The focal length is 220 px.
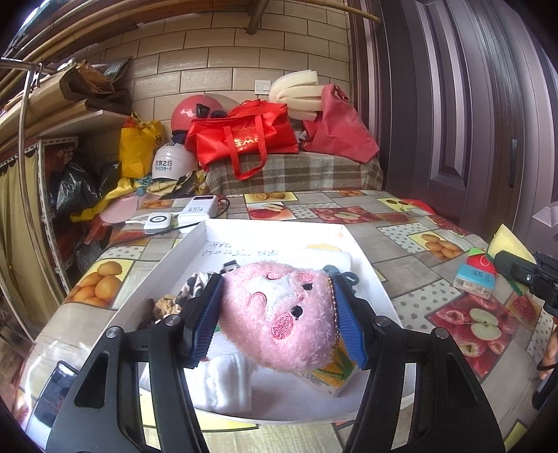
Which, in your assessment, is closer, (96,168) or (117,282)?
(117,282)

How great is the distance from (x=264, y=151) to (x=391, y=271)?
57.2cm

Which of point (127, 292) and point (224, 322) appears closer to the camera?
point (224, 322)

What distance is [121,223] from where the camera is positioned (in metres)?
0.67

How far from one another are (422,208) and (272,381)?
3.152ft

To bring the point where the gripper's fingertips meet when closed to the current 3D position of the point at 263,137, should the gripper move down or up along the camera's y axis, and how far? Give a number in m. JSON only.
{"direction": "up", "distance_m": 0.351}

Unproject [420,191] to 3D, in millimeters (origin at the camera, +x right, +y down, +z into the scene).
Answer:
(700, -176, 862)

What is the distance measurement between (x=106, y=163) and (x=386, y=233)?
107.1cm

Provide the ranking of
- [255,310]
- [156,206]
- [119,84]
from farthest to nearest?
[119,84], [156,206], [255,310]

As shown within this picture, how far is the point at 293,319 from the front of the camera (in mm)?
90

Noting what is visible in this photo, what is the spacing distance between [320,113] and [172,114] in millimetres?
653

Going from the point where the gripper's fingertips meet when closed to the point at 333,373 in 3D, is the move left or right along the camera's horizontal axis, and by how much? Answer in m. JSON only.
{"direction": "right", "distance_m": 0.040}

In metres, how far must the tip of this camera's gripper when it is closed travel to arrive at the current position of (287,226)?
0.23

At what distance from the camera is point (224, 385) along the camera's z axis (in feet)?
0.34

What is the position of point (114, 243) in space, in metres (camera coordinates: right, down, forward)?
(-0.327, 0.030, 0.343)

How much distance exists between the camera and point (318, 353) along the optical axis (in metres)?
0.09

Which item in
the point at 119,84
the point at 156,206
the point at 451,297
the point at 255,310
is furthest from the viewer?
the point at 119,84

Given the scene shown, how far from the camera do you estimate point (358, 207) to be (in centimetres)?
59.2

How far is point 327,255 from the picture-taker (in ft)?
0.83

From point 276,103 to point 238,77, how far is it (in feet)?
1.23

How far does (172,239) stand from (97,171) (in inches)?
31.05

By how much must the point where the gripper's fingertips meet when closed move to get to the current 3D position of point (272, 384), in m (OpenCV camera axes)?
(-0.002, 0.091, 0.009)

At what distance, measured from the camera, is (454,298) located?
21.9cm

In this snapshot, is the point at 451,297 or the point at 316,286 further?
the point at 451,297

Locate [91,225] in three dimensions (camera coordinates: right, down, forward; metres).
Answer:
(-0.839, -0.013, 0.708)

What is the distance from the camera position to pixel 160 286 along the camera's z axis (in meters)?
0.23

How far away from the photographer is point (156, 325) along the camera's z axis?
0.226 ft
